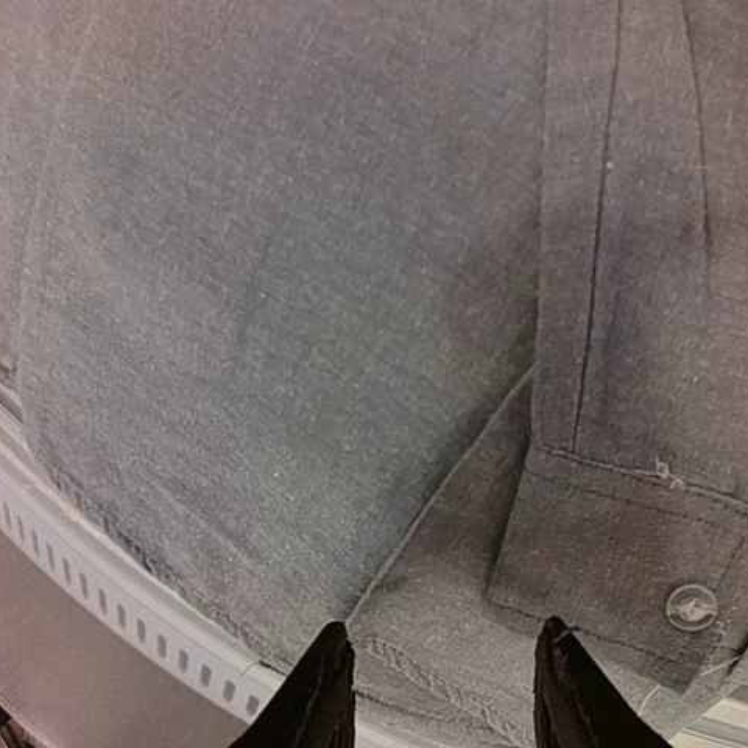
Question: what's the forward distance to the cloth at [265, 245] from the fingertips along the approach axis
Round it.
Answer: 2 in

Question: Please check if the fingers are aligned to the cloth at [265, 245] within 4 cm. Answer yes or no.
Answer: No

